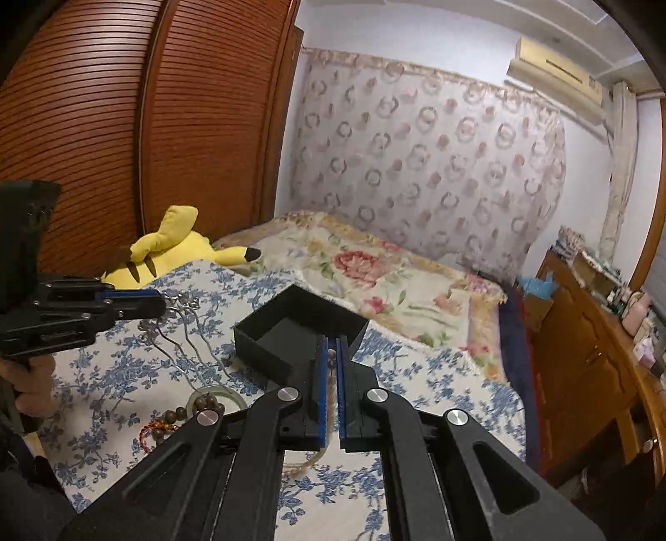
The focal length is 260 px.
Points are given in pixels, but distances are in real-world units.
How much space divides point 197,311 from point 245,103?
1060 millimetres

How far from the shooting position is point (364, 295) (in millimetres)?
987

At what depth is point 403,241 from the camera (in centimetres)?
211.9

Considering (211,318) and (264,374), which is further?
(211,318)

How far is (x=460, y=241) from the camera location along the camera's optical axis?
75.19 inches

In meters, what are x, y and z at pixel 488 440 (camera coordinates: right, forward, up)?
(0.044, 0.052, -0.045)

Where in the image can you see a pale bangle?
[214, 395]

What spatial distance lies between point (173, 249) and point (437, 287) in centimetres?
109.7

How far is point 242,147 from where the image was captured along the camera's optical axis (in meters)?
1.07

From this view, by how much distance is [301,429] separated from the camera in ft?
0.22

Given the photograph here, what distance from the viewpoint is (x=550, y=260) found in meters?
1.50

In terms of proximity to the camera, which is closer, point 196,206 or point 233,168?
point 196,206

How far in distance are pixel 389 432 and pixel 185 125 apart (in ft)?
3.53

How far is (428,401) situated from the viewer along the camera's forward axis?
303 millimetres

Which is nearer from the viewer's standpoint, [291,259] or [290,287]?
[290,287]

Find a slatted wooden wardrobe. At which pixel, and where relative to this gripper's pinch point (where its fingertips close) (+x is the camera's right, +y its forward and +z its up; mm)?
(145, 125), offset (-624, 435, 555)

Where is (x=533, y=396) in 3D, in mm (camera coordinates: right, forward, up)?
(699, 617, -402)

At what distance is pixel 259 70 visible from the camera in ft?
2.91

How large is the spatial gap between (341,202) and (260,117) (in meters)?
1.20

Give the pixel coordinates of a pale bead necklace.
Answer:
(331, 364)
